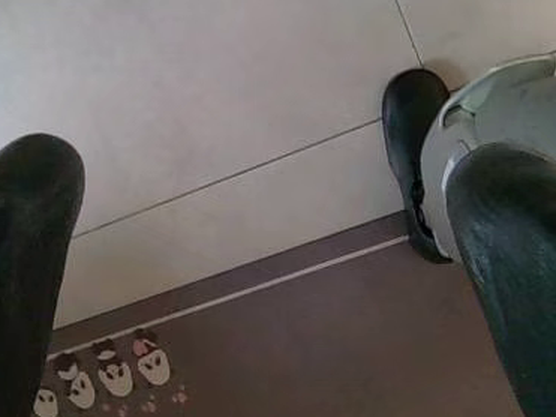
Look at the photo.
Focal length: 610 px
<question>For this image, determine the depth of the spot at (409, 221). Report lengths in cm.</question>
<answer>The z-distance from the camera to the spot at (409, 221) is 62.2 centimetres.</answer>
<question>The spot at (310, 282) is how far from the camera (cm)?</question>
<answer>The picture puts the spot at (310, 282) at a depth of 65.1 centimetres.</answer>
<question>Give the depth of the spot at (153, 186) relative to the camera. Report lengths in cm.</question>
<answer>As far as I can tell, the spot at (153, 186) is 62.0 centimetres from the camera.</answer>
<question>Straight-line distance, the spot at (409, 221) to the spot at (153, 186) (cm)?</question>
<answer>The actual distance between the spot at (409, 221) and the spot at (153, 186) is close to 25.9 centimetres.</answer>
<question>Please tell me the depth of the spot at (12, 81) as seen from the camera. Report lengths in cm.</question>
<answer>The camera depth at the spot at (12, 81) is 58.8 centimetres.</answer>
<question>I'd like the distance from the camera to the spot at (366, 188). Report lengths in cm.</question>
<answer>The z-distance from the camera to the spot at (366, 188) is 62.5 centimetres.</answer>
